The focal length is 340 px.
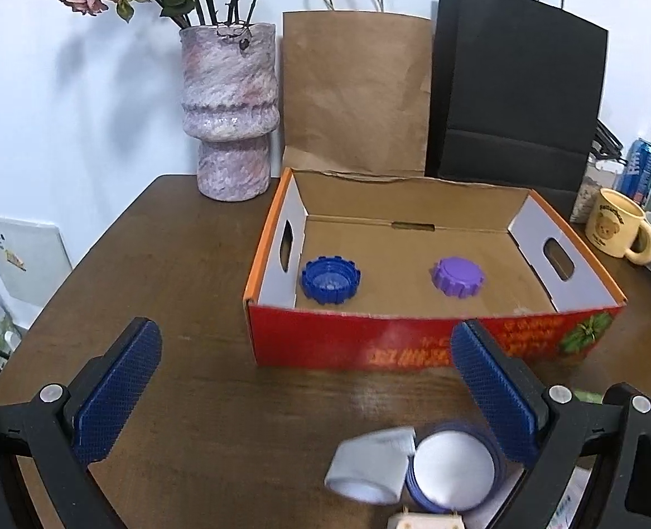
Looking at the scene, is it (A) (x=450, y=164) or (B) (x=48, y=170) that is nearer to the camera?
(A) (x=450, y=164)

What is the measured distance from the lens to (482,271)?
367 mm

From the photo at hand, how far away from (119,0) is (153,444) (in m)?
0.42

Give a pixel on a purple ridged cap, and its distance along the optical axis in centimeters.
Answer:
(457,276), 32.9 centimeters

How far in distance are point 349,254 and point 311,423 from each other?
0.20m

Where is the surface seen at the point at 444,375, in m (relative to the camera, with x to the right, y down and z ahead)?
(0.096, 0.091, 0.257)

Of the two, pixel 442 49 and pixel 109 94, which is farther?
pixel 109 94

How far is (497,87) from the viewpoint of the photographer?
35.0 centimetres

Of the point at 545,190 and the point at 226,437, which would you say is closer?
the point at 226,437

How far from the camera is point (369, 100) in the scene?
408 millimetres

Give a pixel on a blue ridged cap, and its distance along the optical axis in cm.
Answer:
(331, 279), 31.8 cm

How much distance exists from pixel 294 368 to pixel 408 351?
0.285ft

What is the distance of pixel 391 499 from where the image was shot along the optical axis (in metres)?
0.16

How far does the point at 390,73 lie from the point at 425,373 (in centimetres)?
35.4

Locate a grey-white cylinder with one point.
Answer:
(372, 466)

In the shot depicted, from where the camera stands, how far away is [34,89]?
423 mm

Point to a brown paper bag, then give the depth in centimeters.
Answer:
(355, 89), 40.3 centimeters

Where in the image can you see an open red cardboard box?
[419,346]

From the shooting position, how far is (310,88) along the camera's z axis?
0.41 metres

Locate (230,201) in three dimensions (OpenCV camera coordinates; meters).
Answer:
(-0.131, -0.086, 0.454)

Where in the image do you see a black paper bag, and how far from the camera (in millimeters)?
[517, 89], 348 millimeters

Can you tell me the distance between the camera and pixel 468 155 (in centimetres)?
40.5

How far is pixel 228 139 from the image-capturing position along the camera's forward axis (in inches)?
15.15
